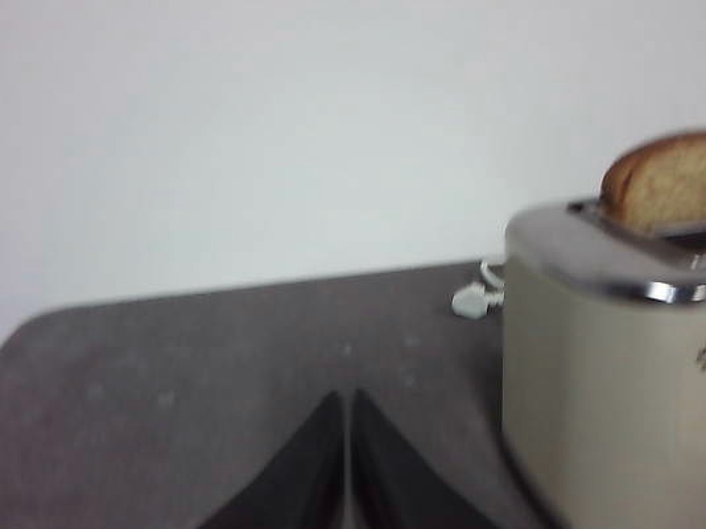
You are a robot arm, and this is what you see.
- line length the toaster at x=630, y=408 to the table at x=180, y=383: 41.3cm
- estimated depth of pixel x=626, y=277: 27.9cm
- viewer distance to the toaster at x=630, y=408: 29.2cm
- the table at x=180, y=383 distance from lens: 57.3cm
- depth of the white plug at x=473, y=298: 65.5cm
- the white plug at x=473, y=298 distance from pixel x=657, y=165: 32.0cm
- pixel x=400, y=505 distance from viewpoint: 7.9cm
